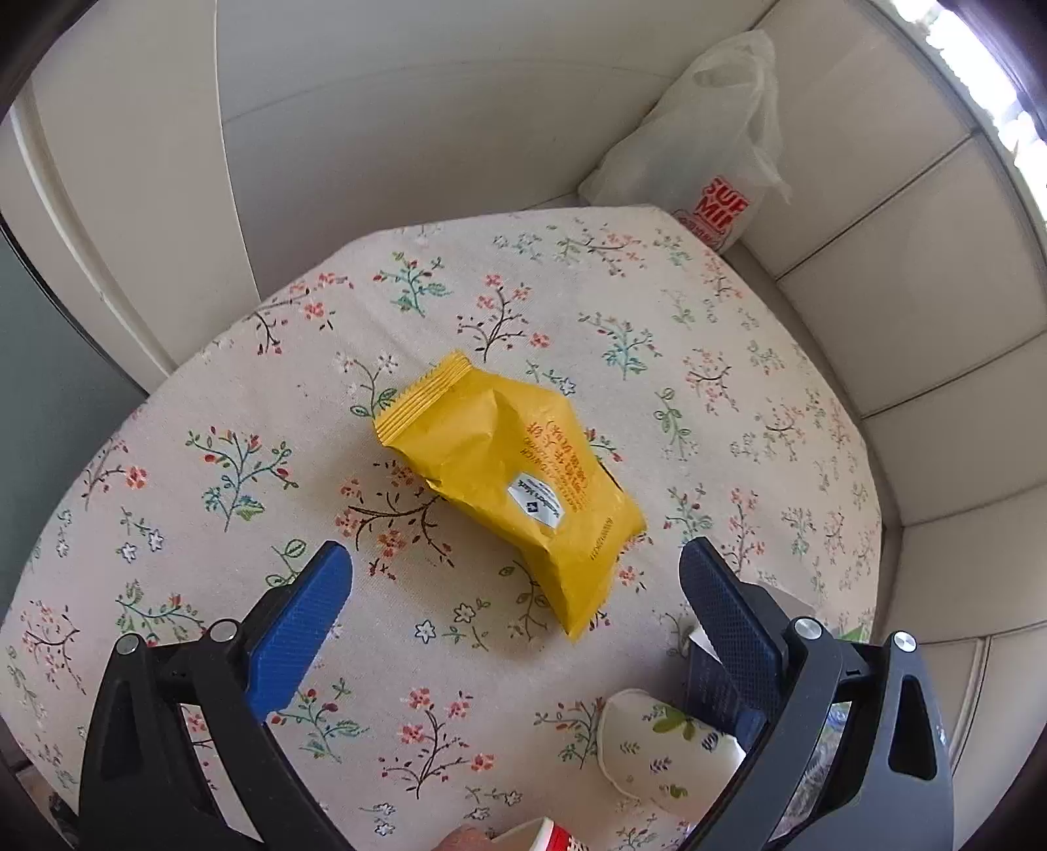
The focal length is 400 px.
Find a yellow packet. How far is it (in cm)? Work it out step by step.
Pixel: (503, 447)
Edges: (427, 373), (613, 565)
Span in pixels = sqrt((613 - 427)^2 + (565 - 373)^2) = 267 px
Actual span: about 11.4 cm
Depth = focal length * actual span / span in pixels = 400 * 11.4 / 267 = 17.1 cm
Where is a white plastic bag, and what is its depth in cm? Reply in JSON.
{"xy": [703, 154], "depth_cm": 46.4}
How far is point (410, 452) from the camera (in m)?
0.143
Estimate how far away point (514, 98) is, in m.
0.322
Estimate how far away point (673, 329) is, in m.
0.258
